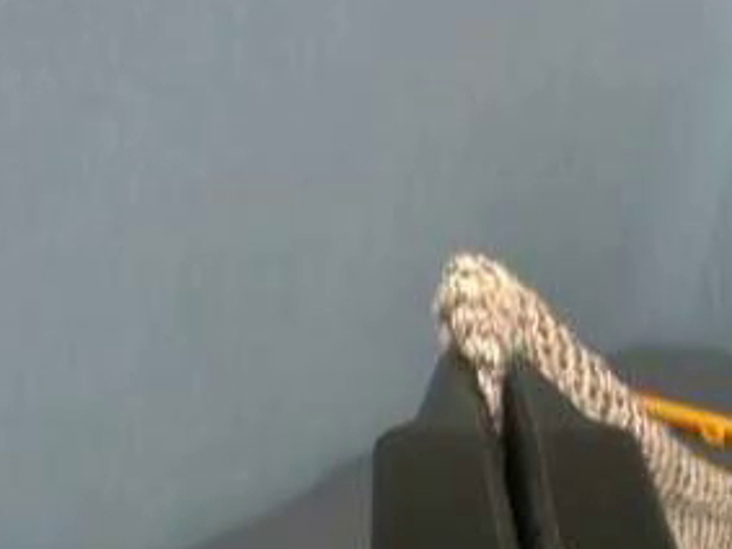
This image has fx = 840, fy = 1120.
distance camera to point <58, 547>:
18.4 in
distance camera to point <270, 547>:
20.7 in
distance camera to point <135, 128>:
17.9 in
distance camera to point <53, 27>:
16.5 in
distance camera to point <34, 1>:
16.3 in
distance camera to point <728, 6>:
30.4 in
